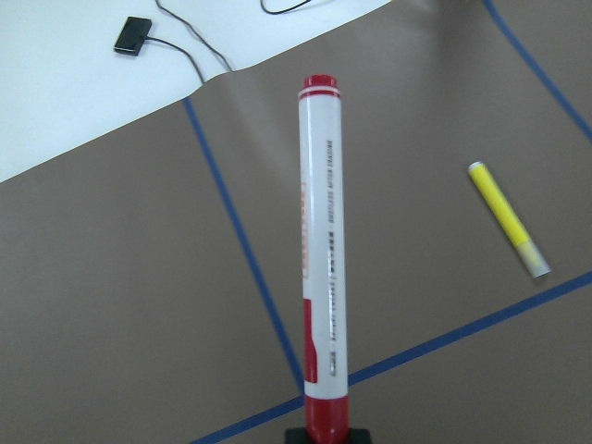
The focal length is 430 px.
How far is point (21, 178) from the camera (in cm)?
58.0
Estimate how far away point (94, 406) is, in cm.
47.5
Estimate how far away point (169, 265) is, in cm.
50.5
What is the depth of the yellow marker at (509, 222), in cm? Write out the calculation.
Physical size ≈ 13.1 cm
Edge pixels: (473, 164), (542, 274)
Apparent size = √((542 − 473)² + (274 − 164)²) = 130 px
Distance = focal length × physical size / apparent size = 430 × 13.1 / 130 = 43.3 cm
